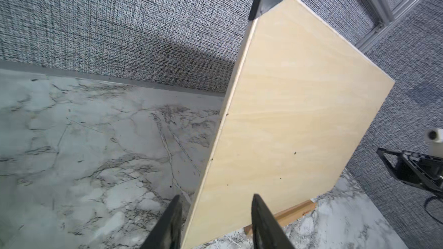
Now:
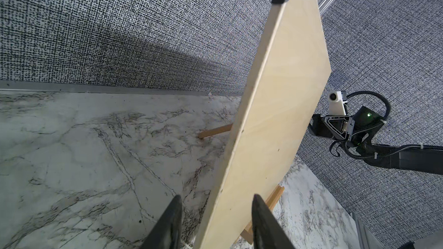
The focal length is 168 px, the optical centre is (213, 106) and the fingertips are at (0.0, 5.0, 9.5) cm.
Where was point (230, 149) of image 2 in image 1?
[218, 127]
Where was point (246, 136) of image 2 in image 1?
[233, 120]
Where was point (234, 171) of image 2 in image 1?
[225, 148]
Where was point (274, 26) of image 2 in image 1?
[248, 36]
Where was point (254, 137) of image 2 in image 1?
[246, 125]
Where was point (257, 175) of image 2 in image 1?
[259, 166]
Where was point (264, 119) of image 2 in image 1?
[258, 111]
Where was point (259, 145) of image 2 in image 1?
[258, 136]
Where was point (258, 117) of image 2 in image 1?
[248, 108]
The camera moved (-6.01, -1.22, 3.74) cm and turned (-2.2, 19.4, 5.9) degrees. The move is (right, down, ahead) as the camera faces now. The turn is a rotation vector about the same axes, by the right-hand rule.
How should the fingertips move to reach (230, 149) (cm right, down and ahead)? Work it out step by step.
In image 1: (218, 127)
Lens distortion: small
Corrected for the turn = (218, 127) rotated by (2.2, -19.4, -5.9) degrees = (162, 124)
Shift in x = 162 - 230 = -68 px
Pixels from centre = 162 - 213 = -51 px
Depth = (focal length * move right - pixels from centre * move ahead) / shift = (168 * (-6.01) - (-51) * 3.74) / (-68) = (-1009.68 - (-190.74)) / (-68) = -818.94 / (-68) = 12.0 cm
Right of the camera ≈ 1.2 cm
Down from the camera ≈ 2.9 cm
Offset = (right, down, depth) - fingertips = (1.2, 2.9, 12.0) - (0.0, 5.0, 9.5) = (1.2, -2.1, 2.5) cm
Between the fingers? no
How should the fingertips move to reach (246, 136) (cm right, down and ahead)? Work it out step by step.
In image 1: (233, 120)
Lens distortion: small
Corrected for the turn = (233, 120) rotated by (2.2, -19.4, -5.9) degrees = (177, 114)
Shift in x = 177 - 246 = -69 px
Pixels from centre = 177 - 213 = -36 px
Depth = (focal length * move right - pixels from centre * move ahead) / shift = (168 * (-6.01) - (-36) * 3.74) / (-69) = (-1009.68 - (-134.64)) / (-69) = -875.04 / (-69) = 12.7 cm
Right of the camera ≈ 2.5 cm
Down from the camera ≈ 2.1 cm
Offset = (right, down, depth) - fingertips = (2.5, 2.1, 12.7) - (0.0, 5.0, 9.5) = (2.5, -2.9, 3.2) cm
Between the fingers? no
